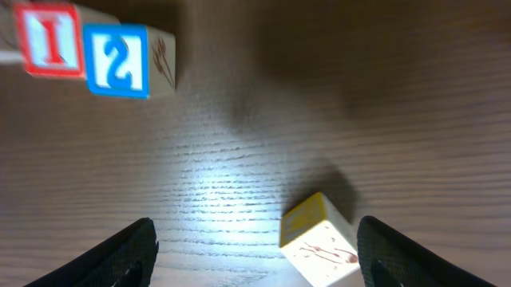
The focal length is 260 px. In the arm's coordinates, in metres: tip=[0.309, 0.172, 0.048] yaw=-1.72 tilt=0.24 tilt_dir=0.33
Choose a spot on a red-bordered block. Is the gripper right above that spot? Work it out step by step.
Red-bordered block: at (49, 25)
Where the gripper would land: (264, 180)
Gap right in the image: about -0.091 m
Gap up in the image: about 0.080 m
Image right, in the arm's axes = (cos(yaw), sin(yaw)) = (cos(-1.72), sin(-1.72)) = (-0.149, -0.989)
Image up, in the arm's axes = (-sin(yaw), cos(yaw)) = (0.989, -0.149)
Move = gap right * image right + gap up * image up = -0.091 * (-0.149, -0.989) + 0.080 * (0.989, -0.149) = (0.093, 0.078) m
New position = tip + move = (0.309, 0.172) + (0.093, 0.078) = (0.402, 0.250) m
Length of the move = sqrt(0.093^2 + 0.078^2) = 0.121 m
Lined up (within 0.02 m)? 0.121 >= 0.02, so no
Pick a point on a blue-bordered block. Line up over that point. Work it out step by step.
Blue-bordered block: at (116, 49)
Where the gripper would land: (264, 180)
Gap right in the image: about -0.061 m
Gap up in the image: about 0.070 m
Image right, in the arm's axes = (cos(yaw), sin(yaw)) = (cos(-1.72), sin(-1.72)) = (-0.149, -0.989)
Image up, in the arm's axes = (-sin(yaw), cos(yaw)) = (0.989, -0.149)
Move = gap right * image right + gap up * image up = -0.061 * (-0.149, -0.989) + 0.070 * (0.989, -0.149) = (0.078, 0.050) m
New position = tip + move = (0.309, 0.172) + (0.078, 0.050) = (0.387, 0.222) m
Length of the move = sqrt(0.078^2 + 0.050^2) = 0.093 m
Lined up to begin with (within 0.02 m)? 0.093 >= 0.02, so no
